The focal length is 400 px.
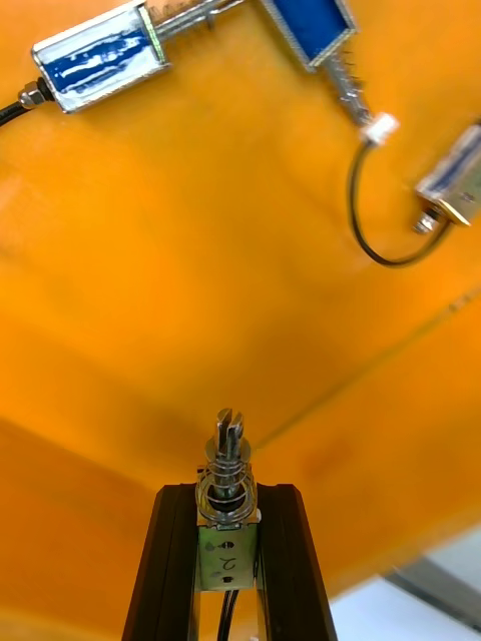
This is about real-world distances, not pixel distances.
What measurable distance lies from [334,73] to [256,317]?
3.39 inches

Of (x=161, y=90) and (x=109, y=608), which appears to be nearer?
(x=161, y=90)

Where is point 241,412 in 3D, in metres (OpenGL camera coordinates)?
(0.005, -0.047, -0.184)

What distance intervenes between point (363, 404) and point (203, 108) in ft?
0.43

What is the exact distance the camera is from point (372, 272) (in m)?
0.15

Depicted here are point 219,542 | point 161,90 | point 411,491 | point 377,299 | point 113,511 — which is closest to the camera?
point 219,542

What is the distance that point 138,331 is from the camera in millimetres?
156

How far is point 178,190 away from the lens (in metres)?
0.13

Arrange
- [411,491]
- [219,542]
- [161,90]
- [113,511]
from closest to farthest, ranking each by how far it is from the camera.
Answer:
[219,542] < [161,90] < [411,491] < [113,511]

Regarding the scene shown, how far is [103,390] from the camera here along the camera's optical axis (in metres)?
0.17

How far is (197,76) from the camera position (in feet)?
0.36

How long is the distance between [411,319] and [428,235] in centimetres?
3.7

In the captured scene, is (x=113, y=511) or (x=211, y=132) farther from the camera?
(x=113, y=511)

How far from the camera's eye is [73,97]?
98 millimetres

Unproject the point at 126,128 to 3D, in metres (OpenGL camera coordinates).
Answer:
(-0.031, 0.054, -0.117)

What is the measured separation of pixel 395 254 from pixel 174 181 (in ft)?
0.28

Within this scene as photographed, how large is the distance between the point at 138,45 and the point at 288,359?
122 millimetres

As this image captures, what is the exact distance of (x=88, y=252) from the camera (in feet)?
0.45

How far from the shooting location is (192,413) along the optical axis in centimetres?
18.2

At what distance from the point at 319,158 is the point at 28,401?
0.502 feet

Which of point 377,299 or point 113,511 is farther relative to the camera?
point 113,511

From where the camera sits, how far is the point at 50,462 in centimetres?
18.2

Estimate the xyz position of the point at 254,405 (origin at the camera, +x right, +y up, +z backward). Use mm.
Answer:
(11, -44, -183)
